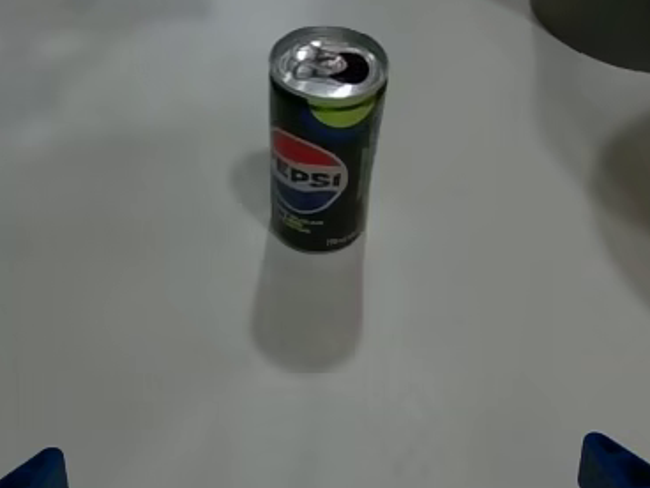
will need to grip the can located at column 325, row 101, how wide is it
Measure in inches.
1.8 inches
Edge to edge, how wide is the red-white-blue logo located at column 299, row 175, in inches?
1.4 inches
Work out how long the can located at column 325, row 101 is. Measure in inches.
4.3 inches
